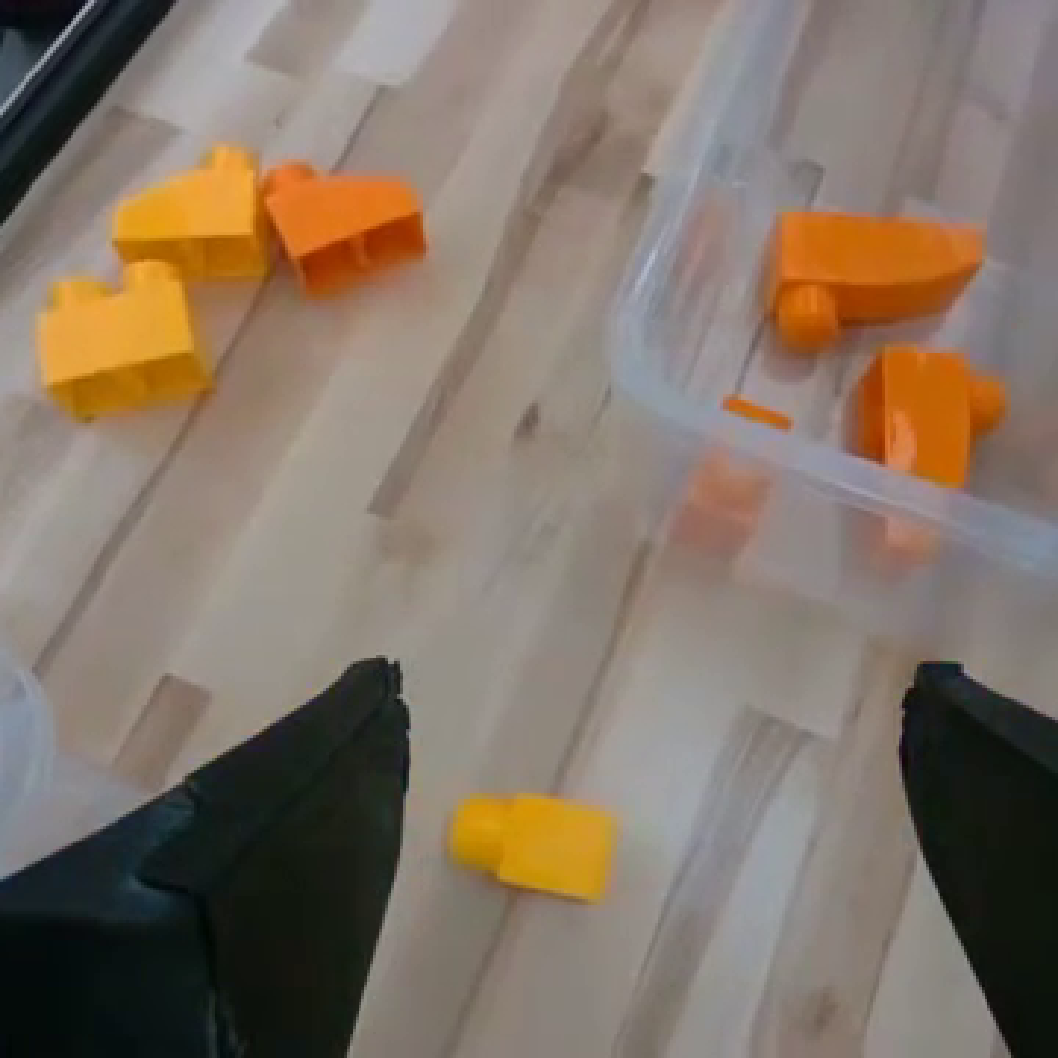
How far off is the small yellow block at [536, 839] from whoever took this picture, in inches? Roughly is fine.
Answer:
The depth is 13 in.
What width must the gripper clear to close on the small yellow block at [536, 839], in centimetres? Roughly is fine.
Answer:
3 cm, roughly.
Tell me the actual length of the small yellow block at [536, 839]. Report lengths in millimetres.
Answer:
It measures roughly 59 mm.
